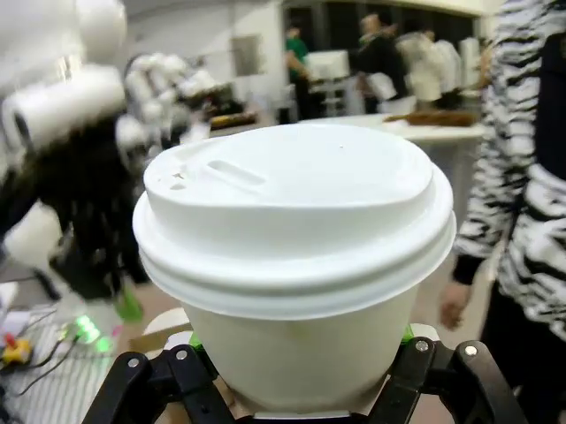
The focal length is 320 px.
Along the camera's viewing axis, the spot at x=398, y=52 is 254 centimetres out.
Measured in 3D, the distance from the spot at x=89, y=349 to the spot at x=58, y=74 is 78 centimetres.
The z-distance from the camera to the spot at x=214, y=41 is 497 centimetres.
